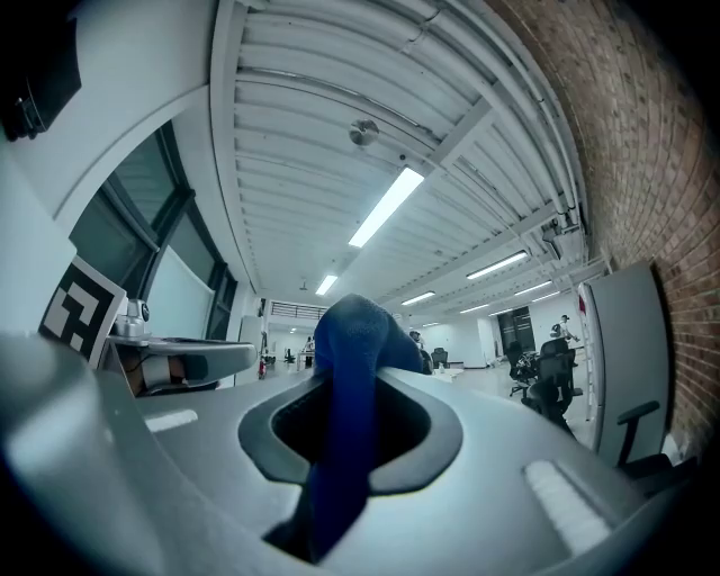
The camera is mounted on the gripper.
[INFO] camera-to-spot at pixel (x=424, y=154) distance (feet): 4.1
[INFO] camera-to-spot at pixel (x=271, y=177) distance (feet): 4.7
[INFO] camera-to-spot at pixel (x=226, y=296) distance (feet): 9.8
[INFO] camera-to-spot at pixel (x=468, y=186) distance (feet): 5.0
[INFO] camera-to-spot at pixel (x=440, y=245) distance (feet): 8.6
[INFO] camera-to-spot at pixel (x=222, y=226) distance (feet): 5.7
